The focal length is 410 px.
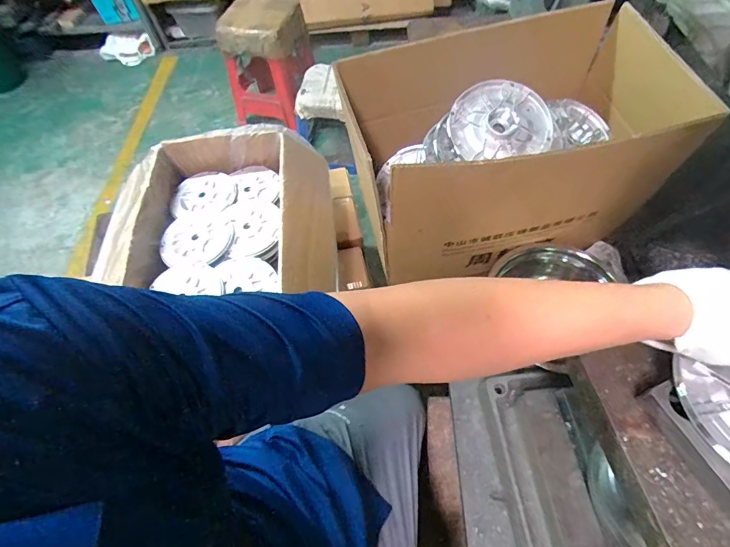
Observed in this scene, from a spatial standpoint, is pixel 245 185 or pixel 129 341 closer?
pixel 129 341

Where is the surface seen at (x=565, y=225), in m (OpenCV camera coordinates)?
(0.335, -0.080, 0.681)

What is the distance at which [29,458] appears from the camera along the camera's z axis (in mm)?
175

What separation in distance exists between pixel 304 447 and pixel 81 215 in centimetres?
188.0

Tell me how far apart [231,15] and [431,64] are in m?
1.31

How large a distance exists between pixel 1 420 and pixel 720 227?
95.8 centimetres

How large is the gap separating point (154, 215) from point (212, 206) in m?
0.11

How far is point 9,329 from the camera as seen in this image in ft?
0.61

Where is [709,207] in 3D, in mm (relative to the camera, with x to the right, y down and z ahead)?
(560, -107, 664)

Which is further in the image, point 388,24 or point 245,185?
point 388,24

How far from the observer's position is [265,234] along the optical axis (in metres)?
0.78

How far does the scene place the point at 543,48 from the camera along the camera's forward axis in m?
0.68

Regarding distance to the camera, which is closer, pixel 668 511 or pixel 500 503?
pixel 668 511

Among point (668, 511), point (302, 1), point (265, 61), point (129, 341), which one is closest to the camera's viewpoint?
point (129, 341)

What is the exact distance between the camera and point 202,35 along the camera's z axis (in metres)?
2.40

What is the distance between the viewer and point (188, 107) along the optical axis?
2.15m

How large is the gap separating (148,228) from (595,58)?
0.83 meters

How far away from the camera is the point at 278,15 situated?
5.304ft

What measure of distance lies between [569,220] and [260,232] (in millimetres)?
547

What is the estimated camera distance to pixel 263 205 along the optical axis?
81.7 centimetres

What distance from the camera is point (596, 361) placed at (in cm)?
36.3

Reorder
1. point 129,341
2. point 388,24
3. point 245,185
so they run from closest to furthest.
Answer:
point 129,341
point 245,185
point 388,24

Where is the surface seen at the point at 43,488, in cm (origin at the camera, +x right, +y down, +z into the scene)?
(-13.9, 9.3, 17.6)
